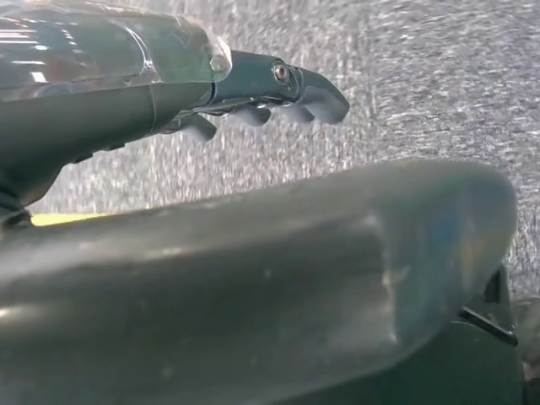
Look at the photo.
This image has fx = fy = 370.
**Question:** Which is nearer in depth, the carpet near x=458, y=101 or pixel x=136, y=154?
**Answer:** the carpet near x=458, y=101

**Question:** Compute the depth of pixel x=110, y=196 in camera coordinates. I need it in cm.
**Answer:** 66.1 cm

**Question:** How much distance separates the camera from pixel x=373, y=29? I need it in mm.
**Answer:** 502 mm

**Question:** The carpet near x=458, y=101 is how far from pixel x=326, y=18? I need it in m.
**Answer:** 0.220 m

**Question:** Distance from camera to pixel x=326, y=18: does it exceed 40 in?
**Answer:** no

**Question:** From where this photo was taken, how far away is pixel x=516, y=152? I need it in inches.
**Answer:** 17.2 in

